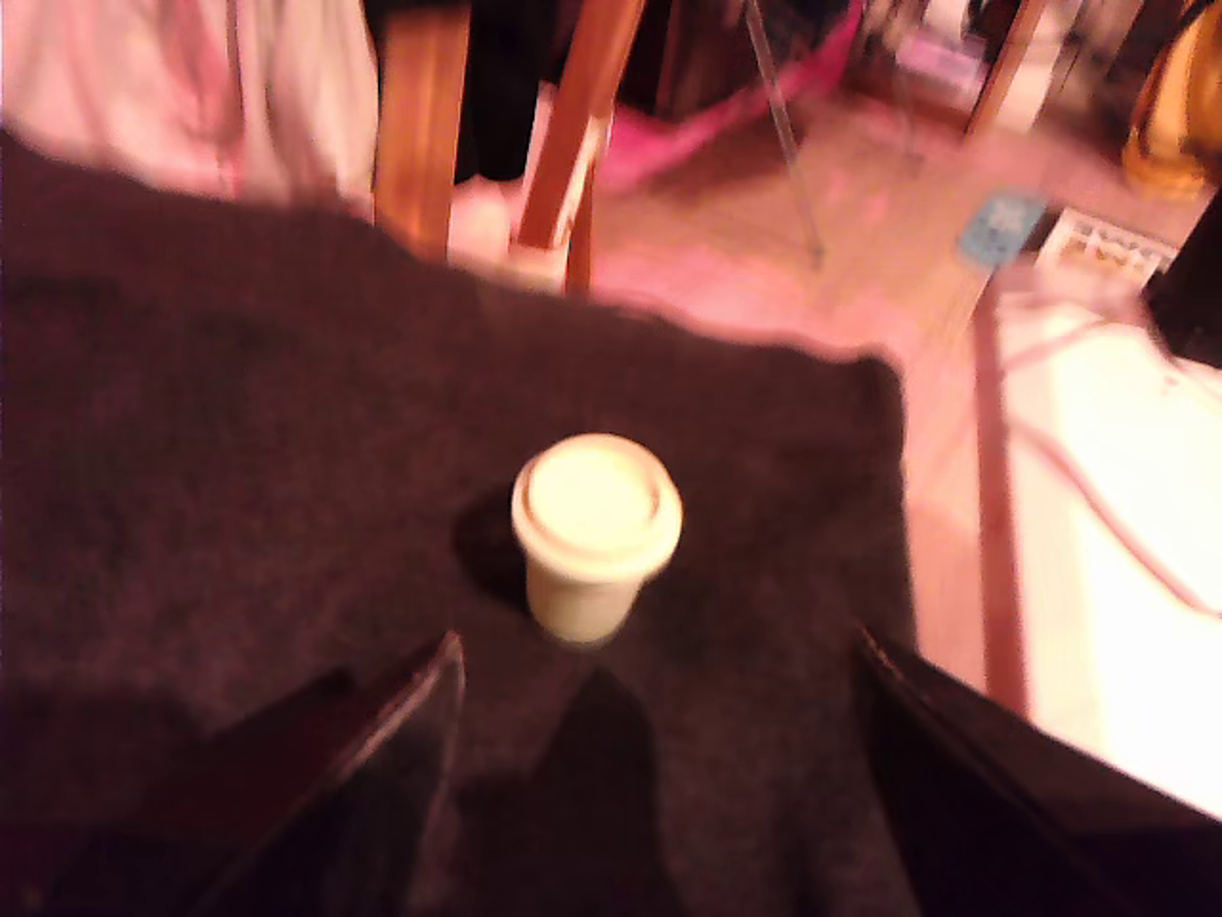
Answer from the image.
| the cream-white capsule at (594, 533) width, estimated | 3.4 centimeters |
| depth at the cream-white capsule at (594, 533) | 17.4 centimeters |
